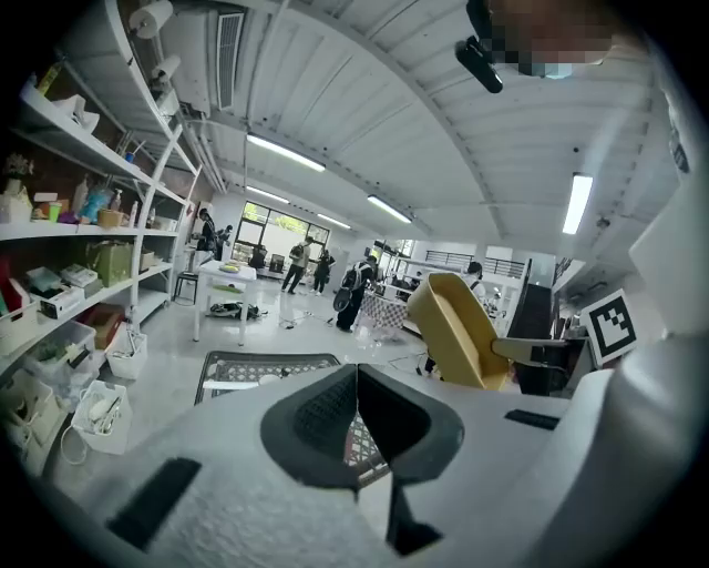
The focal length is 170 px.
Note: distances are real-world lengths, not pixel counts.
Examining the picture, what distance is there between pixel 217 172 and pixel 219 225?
197.2 cm

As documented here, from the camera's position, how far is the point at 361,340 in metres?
2.873

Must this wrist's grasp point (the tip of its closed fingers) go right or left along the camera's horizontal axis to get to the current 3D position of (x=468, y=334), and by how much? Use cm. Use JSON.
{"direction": "right", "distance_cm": 16.8}

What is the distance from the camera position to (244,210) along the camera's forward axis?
4.447m

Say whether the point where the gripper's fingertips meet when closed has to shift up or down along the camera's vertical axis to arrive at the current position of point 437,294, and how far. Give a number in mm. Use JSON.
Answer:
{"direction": "up", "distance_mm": 34}

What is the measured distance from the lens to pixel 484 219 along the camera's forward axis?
2.686 metres

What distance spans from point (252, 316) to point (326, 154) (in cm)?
290.9

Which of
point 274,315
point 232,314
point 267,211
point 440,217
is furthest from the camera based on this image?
point 267,211

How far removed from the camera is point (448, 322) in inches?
6.04

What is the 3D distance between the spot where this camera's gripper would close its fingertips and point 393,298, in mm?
3296

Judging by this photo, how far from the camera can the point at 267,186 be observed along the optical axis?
3922 millimetres

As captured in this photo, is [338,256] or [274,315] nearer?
[274,315]

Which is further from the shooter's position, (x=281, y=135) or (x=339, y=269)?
(x=339, y=269)

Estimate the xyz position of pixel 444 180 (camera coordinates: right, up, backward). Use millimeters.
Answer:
(1416, 1607, -2193)

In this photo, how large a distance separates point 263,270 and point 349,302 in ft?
12.751

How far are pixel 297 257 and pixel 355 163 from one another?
2662 millimetres

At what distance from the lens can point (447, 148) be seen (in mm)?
1570

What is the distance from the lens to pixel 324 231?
551.1 cm

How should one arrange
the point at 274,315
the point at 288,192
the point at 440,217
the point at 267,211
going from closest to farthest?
the point at 274,315 → the point at 440,217 → the point at 288,192 → the point at 267,211

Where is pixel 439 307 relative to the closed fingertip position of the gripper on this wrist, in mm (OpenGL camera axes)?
(81, 27, -53)

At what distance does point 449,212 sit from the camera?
3056mm

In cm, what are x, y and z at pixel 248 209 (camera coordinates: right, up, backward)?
(-333.2, 232.2, -451.2)

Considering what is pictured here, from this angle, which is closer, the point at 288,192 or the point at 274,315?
the point at 274,315

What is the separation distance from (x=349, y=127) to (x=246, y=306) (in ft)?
8.313

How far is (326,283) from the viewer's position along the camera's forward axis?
5.658 m

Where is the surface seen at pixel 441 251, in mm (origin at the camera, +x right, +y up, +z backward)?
(2937, 1061, -5221)

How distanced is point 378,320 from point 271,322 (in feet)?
5.992
